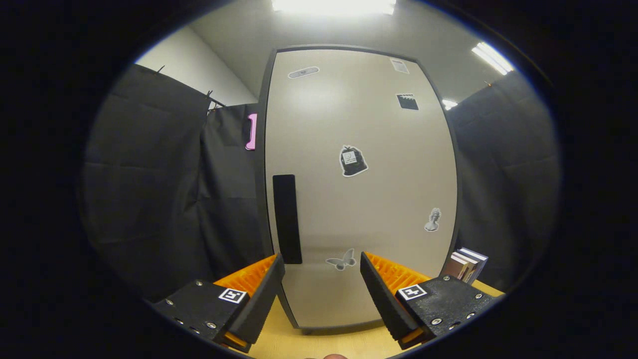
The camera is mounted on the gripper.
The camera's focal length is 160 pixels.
Query: What distance is the tall beige cabinet at (359, 189) from the camera at (inches)?
Result: 9.2
Query: What distance is the dark vertical handle at (287, 218) from the camera at (inches)?
Result: 8.4
Query: What distance is pixel (421, 235) from the camera at (inches)?
Result: 9.3
Query: What distance is pixel (390, 237) from the camera at (inches)?
Result: 9.3
Query: What distance is pixel (335, 180) from the camera at (inches)?
Result: 9.1
Query: What distance is pixel (228, 231) from the camera at (inches)?
Result: 36.8
Query: depth from camera for pixel (338, 97)
Measure in inches.
Result: 9.0
